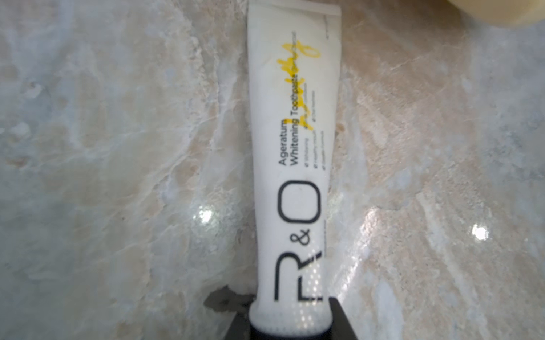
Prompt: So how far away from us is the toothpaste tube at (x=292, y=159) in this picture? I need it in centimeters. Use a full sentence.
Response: The toothpaste tube at (x=292, y=159) is at a depth of 8.9cm.

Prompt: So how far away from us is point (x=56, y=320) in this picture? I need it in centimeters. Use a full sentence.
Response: Point (x=56, y=320) is at a depth of 9.3cm.

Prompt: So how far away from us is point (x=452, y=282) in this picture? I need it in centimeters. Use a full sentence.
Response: Point (x=452, y=282) is at a depth of 11.2cm.

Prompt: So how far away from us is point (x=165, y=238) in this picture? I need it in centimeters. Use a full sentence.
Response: Point (x=165, y=238) is at a depth of 10.2cm.

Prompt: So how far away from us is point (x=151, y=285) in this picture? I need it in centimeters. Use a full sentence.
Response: Point (x=151, y=285) is at a depth of 9.8cm.

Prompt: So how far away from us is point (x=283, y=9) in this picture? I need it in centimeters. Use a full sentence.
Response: Point (x=283, y=9) is at a depth of 12.1cm.

